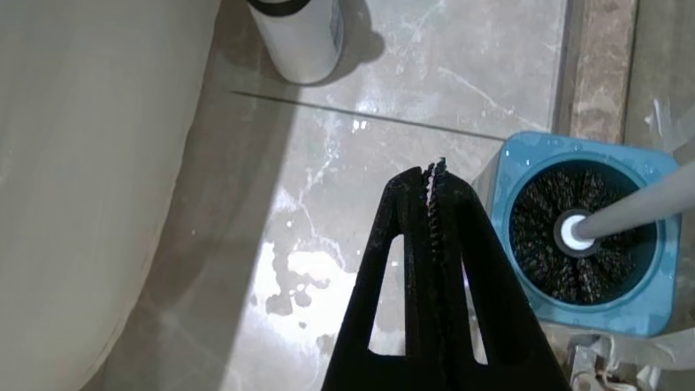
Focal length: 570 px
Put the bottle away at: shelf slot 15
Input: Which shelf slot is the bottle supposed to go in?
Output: The bottle should go in shelf slot 15.
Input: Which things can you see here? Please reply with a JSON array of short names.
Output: ["black gripper", "white bottle", "brush with dark bristles", "square holder", "tiled floor", "large white curved surface"]
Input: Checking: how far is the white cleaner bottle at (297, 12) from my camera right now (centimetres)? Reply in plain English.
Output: About 40 centimetres from the camera.
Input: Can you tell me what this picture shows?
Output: A black gripper points over a wet, shiny tiled floor, with a white bottle at the top, a brush in a blue holder on the right and a large white curved surface on the left.
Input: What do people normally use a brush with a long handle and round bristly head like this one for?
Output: It is normally used for scrubbing a toilet clean.
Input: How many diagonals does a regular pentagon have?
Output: Five diagonals
